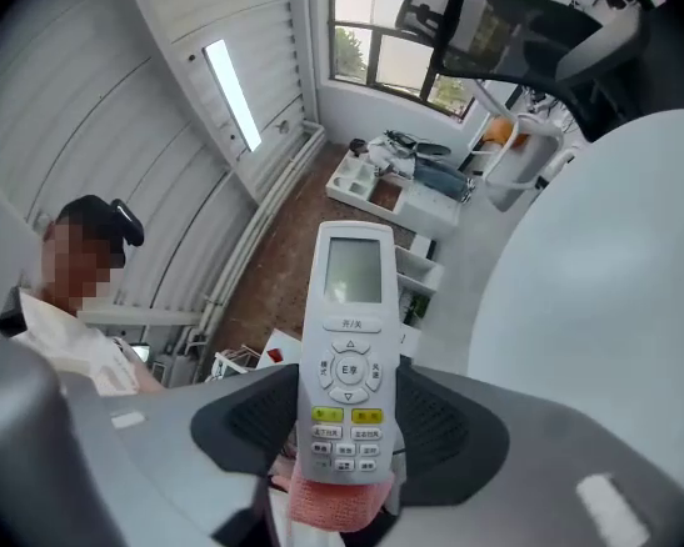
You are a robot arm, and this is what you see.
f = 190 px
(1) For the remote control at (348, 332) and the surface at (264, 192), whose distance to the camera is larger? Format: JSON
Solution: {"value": "surface at (264, 192)"}
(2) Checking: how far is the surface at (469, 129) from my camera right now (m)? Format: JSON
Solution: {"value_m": 1.96}
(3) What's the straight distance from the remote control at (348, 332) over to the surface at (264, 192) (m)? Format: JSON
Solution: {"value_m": 3.33}
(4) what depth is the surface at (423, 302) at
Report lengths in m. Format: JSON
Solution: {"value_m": 2.27}
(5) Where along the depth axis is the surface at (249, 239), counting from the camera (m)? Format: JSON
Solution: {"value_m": 2.60}
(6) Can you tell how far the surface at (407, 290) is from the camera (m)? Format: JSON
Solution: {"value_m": 2.49}
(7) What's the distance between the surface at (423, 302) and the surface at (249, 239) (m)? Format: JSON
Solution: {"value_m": 2.57}
